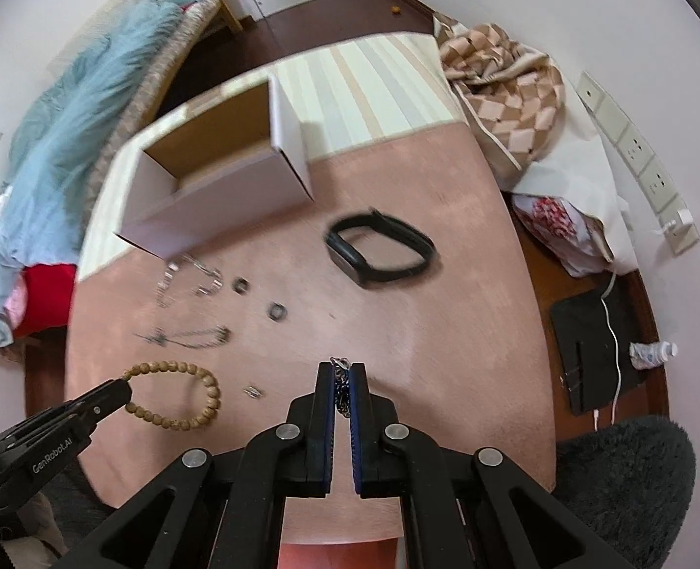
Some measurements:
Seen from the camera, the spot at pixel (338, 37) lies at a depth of 1141 millimeters.
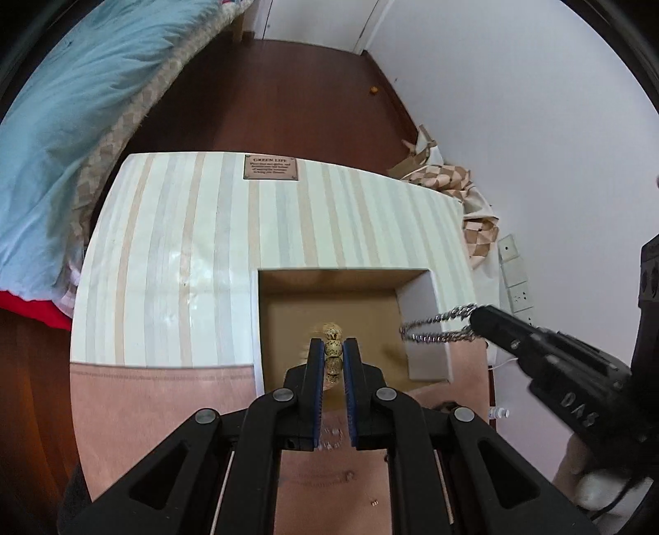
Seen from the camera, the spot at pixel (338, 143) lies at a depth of 1030 millimeters.
